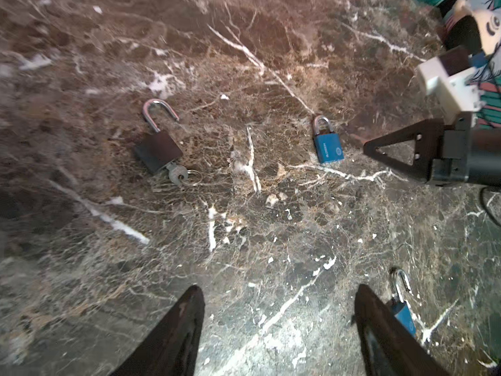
**Estimate the gripper-frame move that brings the fingertips to the black padlock at (157, 151). Round it.**
Looks like 11 cm left, 1 cm up and 13 cm forward.

**Work out whether, in its camera frame, the gripper shifts up or down to point straight at the silver shackle at (150, 102).**
In the picture, up.

**Would a 40 cm advance of the TCP along its approach vector fall short of the blue padlock at (327, 142)? Yes or no?**
no

**lateral delta fingertips to the silver shackle at (150, 102)
Round it.**
12 cm left, approximately.

**Tell me whether the jaws would still fall short of the silver shackle at (150, 102) once pushed 9 cm along their axis. Yes or no?**
yes

**The blue padlock at (327, 142) on the left side of the tool? Yes or no?**
no

